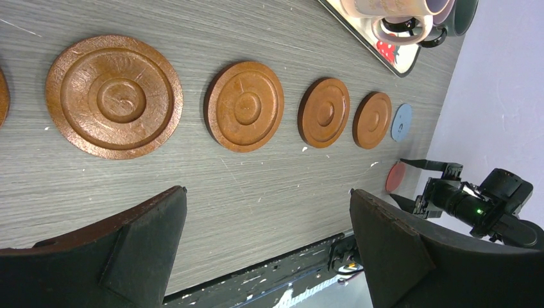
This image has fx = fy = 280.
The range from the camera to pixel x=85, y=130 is 23.5 cm.
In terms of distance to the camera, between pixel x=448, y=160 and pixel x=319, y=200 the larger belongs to pixel x=448, y=160.
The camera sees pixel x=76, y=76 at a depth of 21.9 cm.
